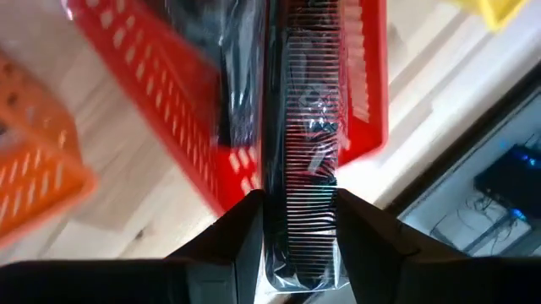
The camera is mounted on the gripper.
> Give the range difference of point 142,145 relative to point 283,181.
Roughly 3.4 in farther from the camera.
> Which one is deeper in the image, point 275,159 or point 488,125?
The more distant is point 488,125.
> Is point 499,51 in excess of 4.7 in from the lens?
yes
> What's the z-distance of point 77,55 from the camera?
Close to 5.7 in.
